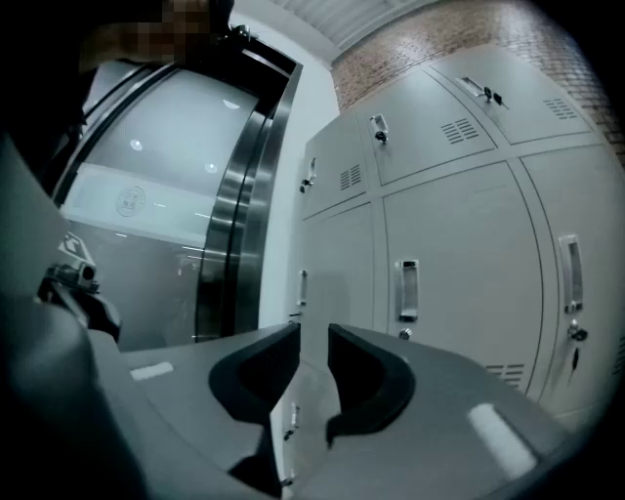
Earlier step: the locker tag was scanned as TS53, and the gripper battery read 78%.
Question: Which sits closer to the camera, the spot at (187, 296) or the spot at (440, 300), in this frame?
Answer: spot at (440, 300)

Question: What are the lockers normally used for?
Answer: Storing belongings securely

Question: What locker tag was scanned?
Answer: The scanned locker tag was TS53.

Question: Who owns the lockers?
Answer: Can't tell from the photo

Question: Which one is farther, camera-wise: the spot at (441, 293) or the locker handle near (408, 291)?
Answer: locker handle near (408, 291)

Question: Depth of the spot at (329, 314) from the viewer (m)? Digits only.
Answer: 0.344

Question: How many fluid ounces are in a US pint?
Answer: There are 16 US fluid ounces in a US pint.

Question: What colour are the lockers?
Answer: Light grey

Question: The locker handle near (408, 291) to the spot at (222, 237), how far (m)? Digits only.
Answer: 0.535

